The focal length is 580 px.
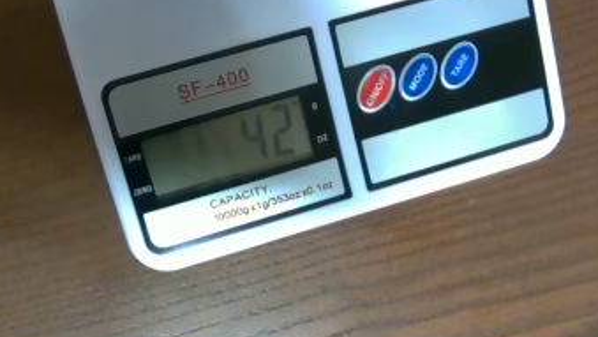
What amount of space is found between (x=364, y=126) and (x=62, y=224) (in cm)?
10.3

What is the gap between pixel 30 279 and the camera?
17.7 centimetres

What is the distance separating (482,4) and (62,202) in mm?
150

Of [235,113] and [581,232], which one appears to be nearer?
[235,113]

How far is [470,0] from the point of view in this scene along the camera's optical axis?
194 millimetres

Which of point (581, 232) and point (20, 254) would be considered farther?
point (581, 232)

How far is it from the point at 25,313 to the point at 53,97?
0.236 ft

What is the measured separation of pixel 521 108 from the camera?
20.0 cm

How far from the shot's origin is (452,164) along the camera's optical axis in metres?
0.20

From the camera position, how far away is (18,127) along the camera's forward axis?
0.18 metres

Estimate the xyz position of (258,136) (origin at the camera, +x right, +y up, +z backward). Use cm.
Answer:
(-1.3, 1.0, -17.8)

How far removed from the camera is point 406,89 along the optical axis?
0.619 ft

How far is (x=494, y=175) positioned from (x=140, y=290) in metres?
0.13

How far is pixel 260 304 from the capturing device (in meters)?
0.20

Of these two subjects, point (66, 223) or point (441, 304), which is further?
point (441, 304)

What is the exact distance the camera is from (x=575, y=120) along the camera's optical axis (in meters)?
0.22

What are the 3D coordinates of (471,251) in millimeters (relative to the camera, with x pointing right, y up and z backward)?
(60, -30, -213)

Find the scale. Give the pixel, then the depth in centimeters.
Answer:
(422, 142), 19.3 centimeters
